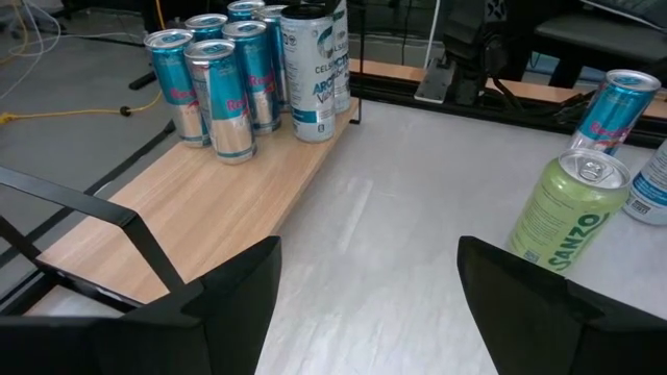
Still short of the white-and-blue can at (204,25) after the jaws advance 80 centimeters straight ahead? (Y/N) N
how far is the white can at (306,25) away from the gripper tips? 30.5 centimeters
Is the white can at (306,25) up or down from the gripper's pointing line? Up
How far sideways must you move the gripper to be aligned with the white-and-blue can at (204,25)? Left: 17.0 centimeters
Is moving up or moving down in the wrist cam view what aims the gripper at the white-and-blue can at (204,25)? Up
